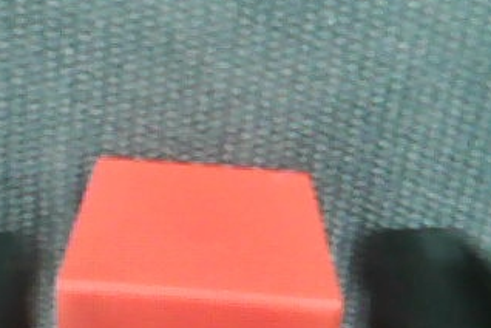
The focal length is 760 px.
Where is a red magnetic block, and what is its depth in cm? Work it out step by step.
Location: (199, 300)
Opposite edges: (57, 314), (340, 317)
Span in the image = sqrt((340 - 57)^2 + (317 - 314)^2) = 283 px
Real span: about 3.3 cm
Depth = focal length * real span / span in the image = 760 * 3.3 / 283 = 8.9 cm
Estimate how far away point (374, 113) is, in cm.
11.0
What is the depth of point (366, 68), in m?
0.108
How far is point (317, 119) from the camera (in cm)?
11.1
